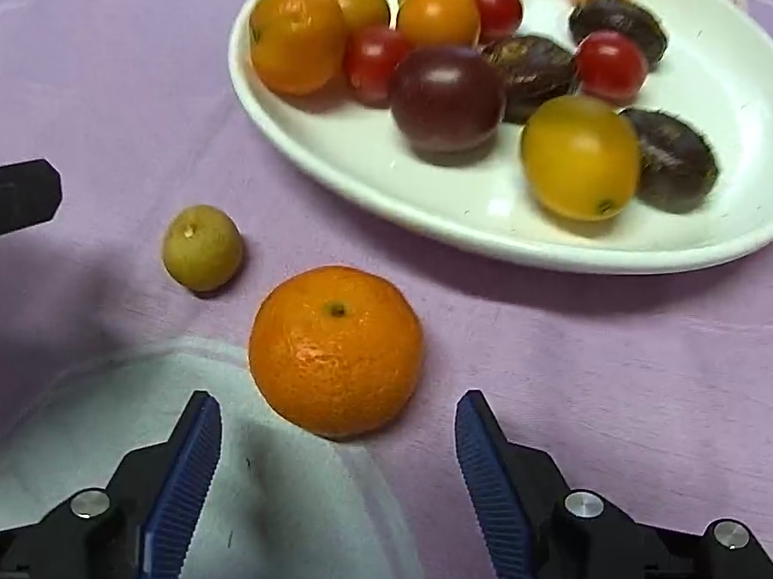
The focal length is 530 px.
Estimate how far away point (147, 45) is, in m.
0.269
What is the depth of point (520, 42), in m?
0.185
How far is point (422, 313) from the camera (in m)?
0.158
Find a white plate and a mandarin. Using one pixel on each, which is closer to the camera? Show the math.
White plate: at (757, 86), depth: about 18.0 cm
Mandarin: at (337, 349), depth: about 12.0 cm
Depths: 12.0 < 18.0
Closer: mandarin
